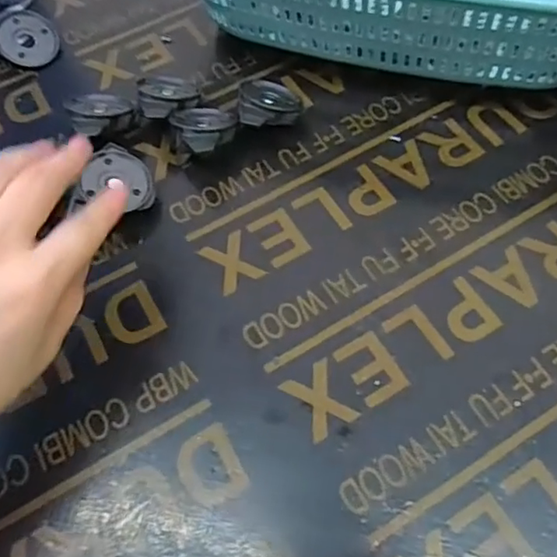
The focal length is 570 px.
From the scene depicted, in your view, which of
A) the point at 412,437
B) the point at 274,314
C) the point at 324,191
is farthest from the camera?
the point at 324,191

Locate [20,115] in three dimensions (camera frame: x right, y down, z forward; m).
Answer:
(-0.183, -0.116, 0.416)

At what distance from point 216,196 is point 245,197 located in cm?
1.8

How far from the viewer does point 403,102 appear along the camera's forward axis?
39.0 centimetres

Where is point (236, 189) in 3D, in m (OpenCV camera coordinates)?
(-0.027, -0.057, 0.368)

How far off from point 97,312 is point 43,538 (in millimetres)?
117

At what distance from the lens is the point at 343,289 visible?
32.6 cm

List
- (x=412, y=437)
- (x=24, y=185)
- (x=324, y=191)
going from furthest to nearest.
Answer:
(x=324, y=191) → (x=412, y=437) → (x=24, y=185)

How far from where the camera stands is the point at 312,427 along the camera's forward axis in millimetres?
290

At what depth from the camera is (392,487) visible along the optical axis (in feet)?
0.894

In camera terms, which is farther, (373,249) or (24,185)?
(373,249)

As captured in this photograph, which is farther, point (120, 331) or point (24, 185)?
point (120, 331)

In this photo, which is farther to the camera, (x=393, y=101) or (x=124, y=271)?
(x=393, y=101)

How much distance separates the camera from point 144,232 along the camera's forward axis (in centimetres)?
35.8

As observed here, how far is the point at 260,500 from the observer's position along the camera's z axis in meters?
0.275

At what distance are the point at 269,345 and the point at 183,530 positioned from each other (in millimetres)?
100

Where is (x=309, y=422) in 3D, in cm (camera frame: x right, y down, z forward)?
(1.6, 7.3, 29.2)

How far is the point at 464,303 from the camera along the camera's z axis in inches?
12.38

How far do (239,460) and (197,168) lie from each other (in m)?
0.194

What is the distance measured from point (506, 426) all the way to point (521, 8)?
0.844 feet

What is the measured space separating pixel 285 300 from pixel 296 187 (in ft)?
0.264

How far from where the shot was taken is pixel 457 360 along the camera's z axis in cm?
30.0

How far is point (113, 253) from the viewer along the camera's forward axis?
13.81 inches
